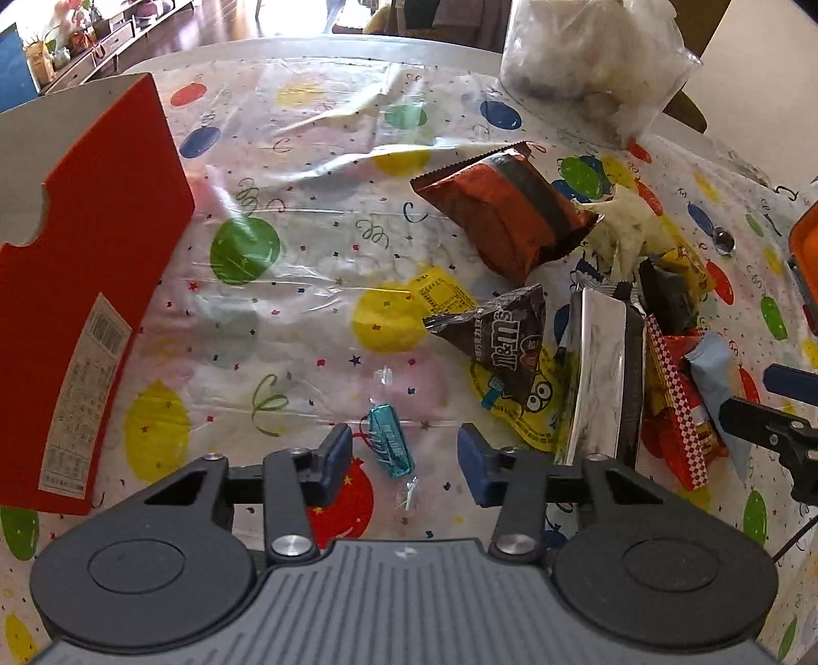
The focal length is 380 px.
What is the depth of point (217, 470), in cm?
8.4
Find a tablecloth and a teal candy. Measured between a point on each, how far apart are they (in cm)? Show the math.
Tablecloth: pixel (306, 266), depth ≈ 21.4 cm
Teal candy: pixel (390, 446), depth ≈ 16.9 cm
Gap in the image plane ≈ 10.3 cm
Depth gap = 21.4 - 16.9 = 4.5 cm
Distance = sqrt(gap in the image plane^2 + depth gap^2) = sqrt(10.3^2 + 4.5^2) = 11.2 cm
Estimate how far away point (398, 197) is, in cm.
24.8
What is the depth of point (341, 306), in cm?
20.4
